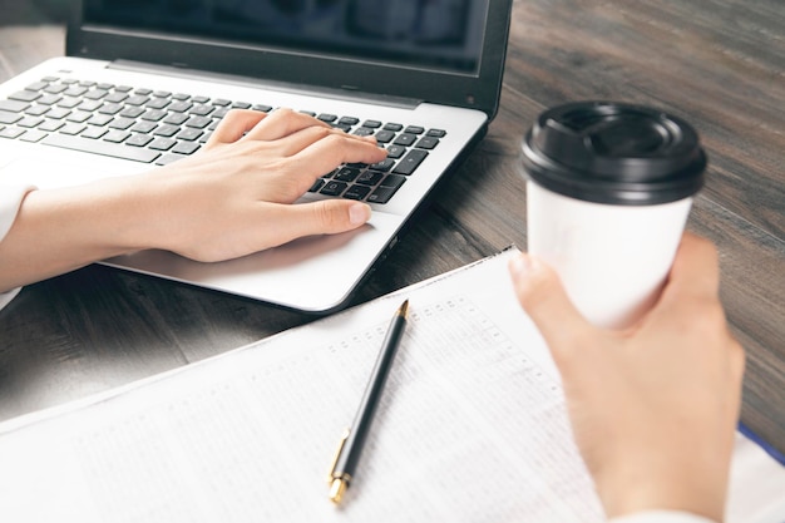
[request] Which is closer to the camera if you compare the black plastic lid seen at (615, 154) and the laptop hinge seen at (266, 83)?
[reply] The black plastic lid.
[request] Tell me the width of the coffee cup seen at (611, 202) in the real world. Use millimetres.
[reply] 104 mm.
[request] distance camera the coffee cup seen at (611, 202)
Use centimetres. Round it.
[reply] 54 cm.
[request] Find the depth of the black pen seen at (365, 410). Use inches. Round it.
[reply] 26 in.
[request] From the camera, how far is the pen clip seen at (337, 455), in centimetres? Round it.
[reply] 64 cm.
